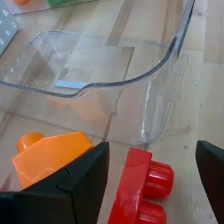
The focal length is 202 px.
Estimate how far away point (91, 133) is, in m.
0.208
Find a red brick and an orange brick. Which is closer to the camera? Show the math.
Red brick: at (143, 188), depth: about 14.4 cm
Orange brick: at (52, 155), depth: about 16.8 cm
Compare the depths: 14.4 < 16.8
Closer to the camera: red brick
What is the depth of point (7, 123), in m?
0.231
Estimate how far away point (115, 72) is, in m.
0.248
